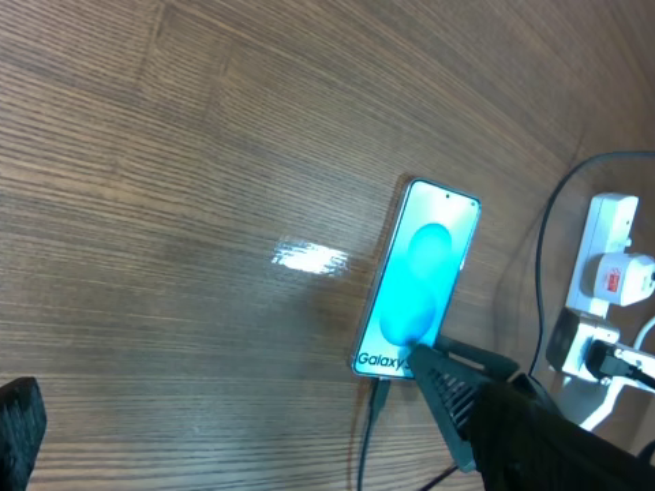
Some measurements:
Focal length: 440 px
Operator: Tell me the sideways distance I'd have to cover to line up with the phone at pixel <437, 216>. [mm] Use a full sentence.
Robot: The arm's lateral step to align the jaws with the phone at pixel <437, 216> is 125 millimetres right.
Operator: Distance from the jaw tips to the phone at pixel <437, 216> along the approach axis in mm? Use a full sentence.
Robot: Measured along the approach axis, the fingertips are short of the phone at pixel <437, 216> by 225 millimetres.
